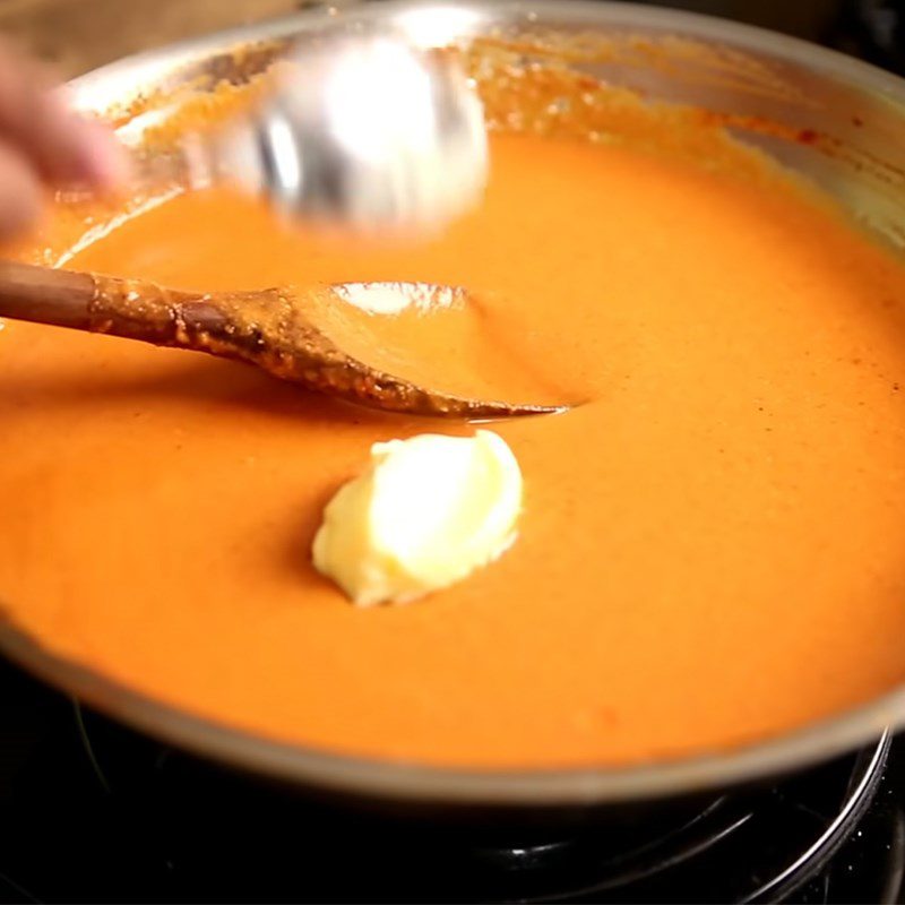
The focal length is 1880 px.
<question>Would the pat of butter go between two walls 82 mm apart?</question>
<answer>yes</answer>
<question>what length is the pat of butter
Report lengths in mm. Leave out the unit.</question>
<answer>50</answer>
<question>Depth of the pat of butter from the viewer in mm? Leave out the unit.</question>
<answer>416</answer>
